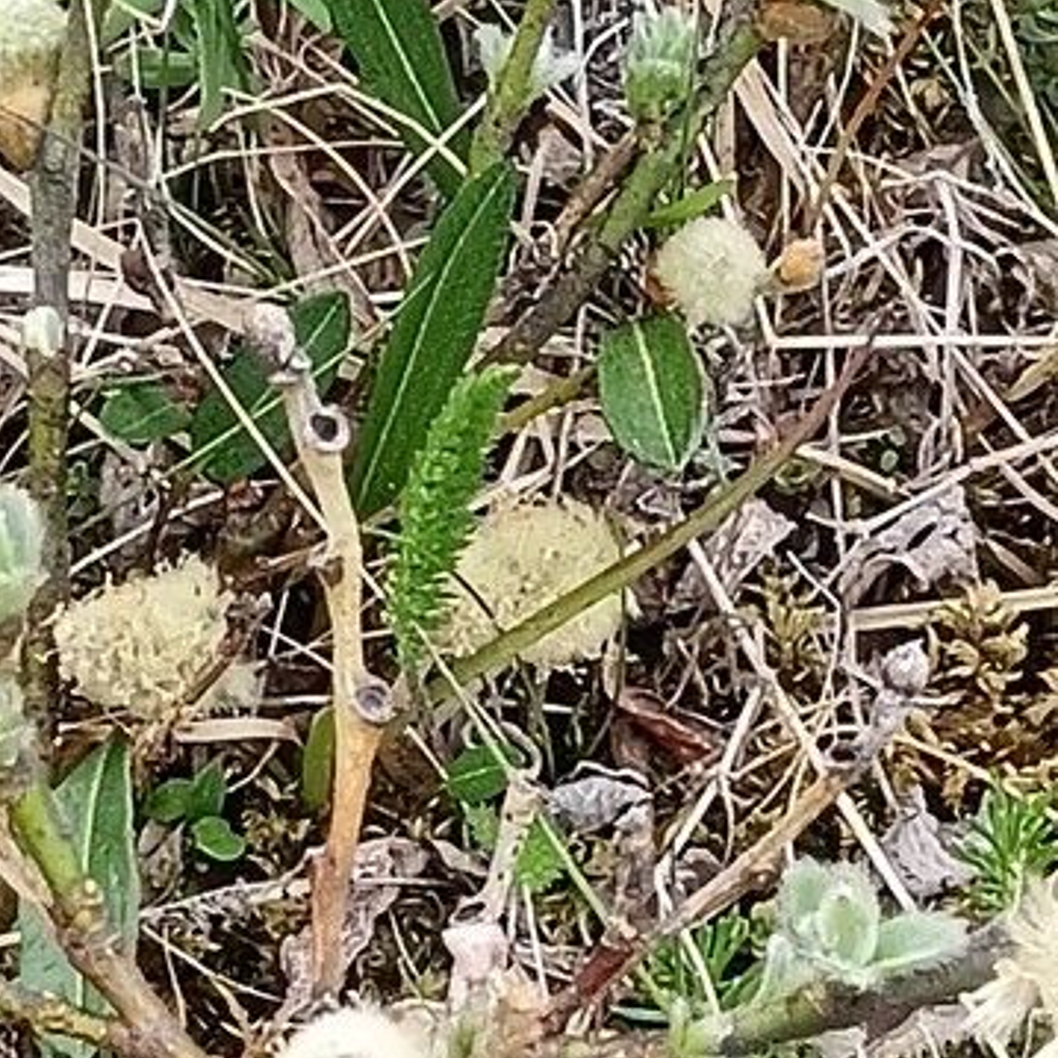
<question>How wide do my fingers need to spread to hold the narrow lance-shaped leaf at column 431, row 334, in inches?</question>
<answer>I'd estimate 0.4 in.</answer>
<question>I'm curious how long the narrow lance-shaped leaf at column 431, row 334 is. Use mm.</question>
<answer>44 mm end to end.</answer>
